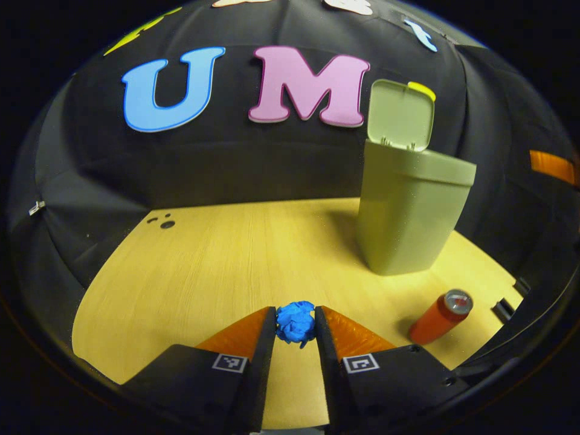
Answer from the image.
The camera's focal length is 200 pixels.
### Tell me the distance from the camera to point (447, 197). Use meters. Answer in a sentence.
It's roughly 0.265m from the lens.

### I'm trying to tell which is farther from the camera, point (210, 277) or point (367, 361). Answer in a sentence.
Point (210, 277) is farther.

### What is the distance between the camera and point (317, 351) (meters)? Tell me briefly.
Looks like 0.212m.

### Give me the depth of point (377, 242). Use meters. Answer in a sentence.
The depth is 0.359m.

### What distance is there between point (210, 277) and point (382, 131) (meters)? Tell me briefly.
Estimated: 0.533m.

### distance camera point (397, 252)
Use meters. Tell me briefly.
Close to 0.326m.

